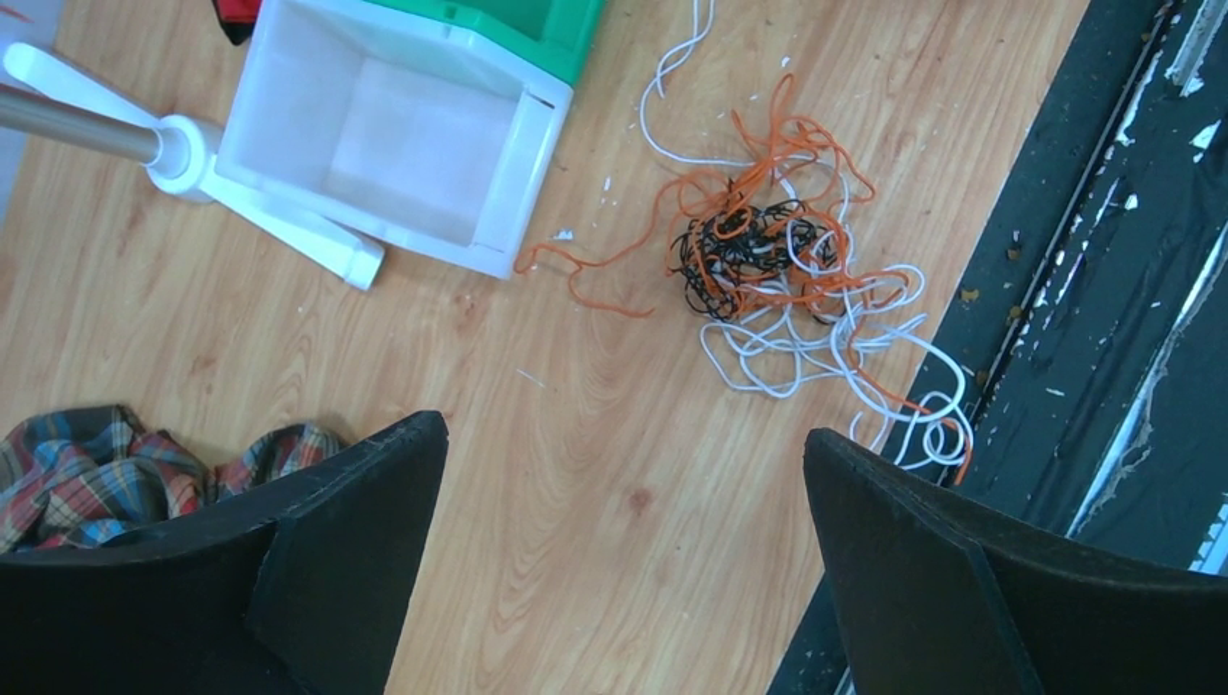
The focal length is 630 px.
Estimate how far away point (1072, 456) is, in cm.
32.8
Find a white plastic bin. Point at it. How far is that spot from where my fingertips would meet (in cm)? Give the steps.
Where the fingertips would meet: at (622, 431), depth ≈ 14.9 cm
White plastic bin: at (394, 126), depth ≈ 42.6 cm
Forward = object depth - fingertip depth = 42.6 - 14.9 = 27.7 cm
Right of the fingertips ≈ -15.7 cm
Down from the fingertips ≈ -17.4 cm
Straight-line distance = sqrt(forward^2 + right^2 + down^2) = sqrt(27.7^2 + (-15.7)^2 + (-17.4)^2) = 36.3 cm
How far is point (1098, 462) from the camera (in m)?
0.32
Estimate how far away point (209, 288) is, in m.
0.47
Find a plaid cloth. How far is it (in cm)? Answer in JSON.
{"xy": [100, 478], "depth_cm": 42.4}
